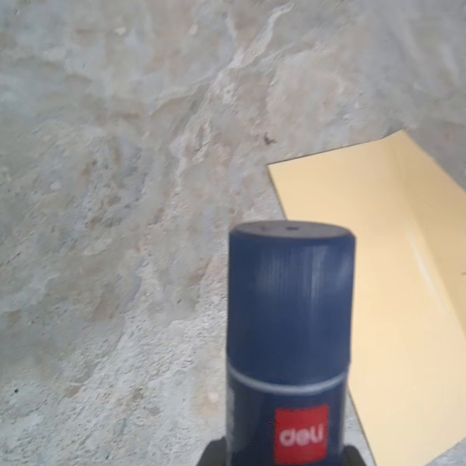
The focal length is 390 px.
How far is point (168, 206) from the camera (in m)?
0.261
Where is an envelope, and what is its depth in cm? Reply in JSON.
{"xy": [434, 379], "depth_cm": 28.6}
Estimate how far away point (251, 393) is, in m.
0.071
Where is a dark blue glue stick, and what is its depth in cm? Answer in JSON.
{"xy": [290, 265], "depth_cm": 6.8}
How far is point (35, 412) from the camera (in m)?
0.208
